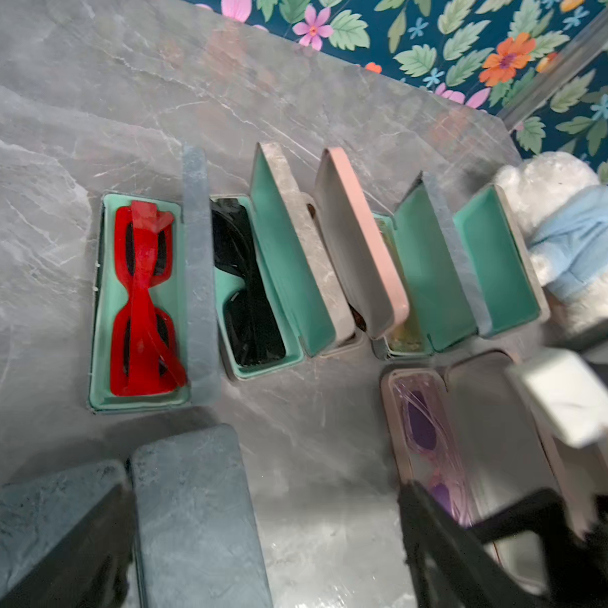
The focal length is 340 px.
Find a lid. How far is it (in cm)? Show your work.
Pixel: (369, 277)
Edge pixels: (320, 165), (391, 328)
Size in pixels = √((391 − 320)² + (328 − 165)²) = 178 px
Actual size ≈ 16.3 cm
Depth = focal length × actual size ÷ size in pixels = 340 × 16.3 ÷ 178 = 31.1 cm
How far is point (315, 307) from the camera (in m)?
0.248
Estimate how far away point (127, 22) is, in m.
0.388
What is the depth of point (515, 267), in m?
0.356
